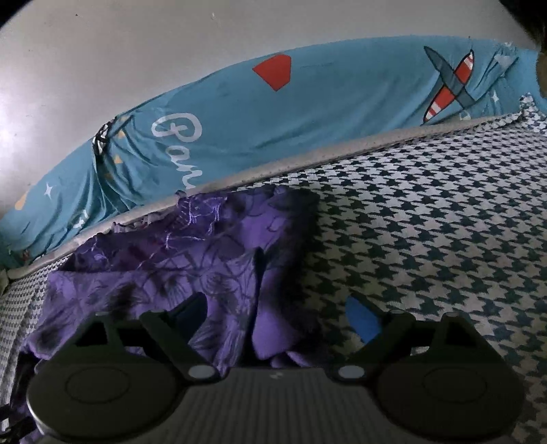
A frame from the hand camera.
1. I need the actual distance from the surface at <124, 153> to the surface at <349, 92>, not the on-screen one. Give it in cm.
approx 37.7 cm
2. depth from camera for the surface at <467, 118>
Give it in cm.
It's about 32.0 cm away.
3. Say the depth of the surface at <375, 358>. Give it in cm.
6.1 cm or so.
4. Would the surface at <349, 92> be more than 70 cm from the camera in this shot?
no
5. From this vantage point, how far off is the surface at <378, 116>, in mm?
339 mm.
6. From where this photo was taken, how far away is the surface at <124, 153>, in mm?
Maybe 366 mm.
